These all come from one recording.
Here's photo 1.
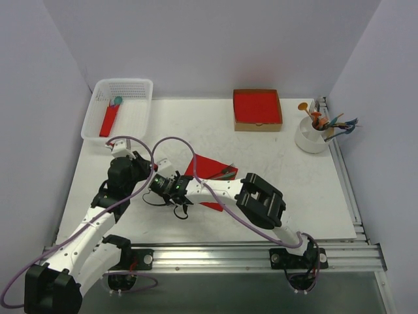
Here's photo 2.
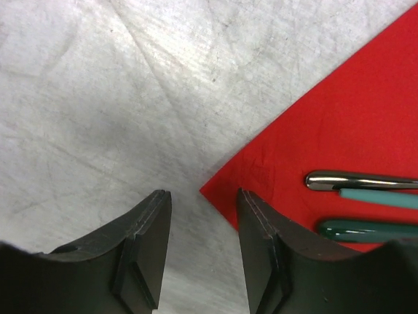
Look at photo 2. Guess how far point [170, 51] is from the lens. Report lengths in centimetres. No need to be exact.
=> 14 centimetres.
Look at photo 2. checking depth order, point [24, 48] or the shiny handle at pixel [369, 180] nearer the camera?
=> Point [24, 48].
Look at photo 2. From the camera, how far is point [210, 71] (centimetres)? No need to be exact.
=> 14 centimetres.
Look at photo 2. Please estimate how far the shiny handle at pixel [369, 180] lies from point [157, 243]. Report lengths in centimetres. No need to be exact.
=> 12 centimetres.
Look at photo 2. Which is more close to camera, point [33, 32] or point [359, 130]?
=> Point [33, 32].
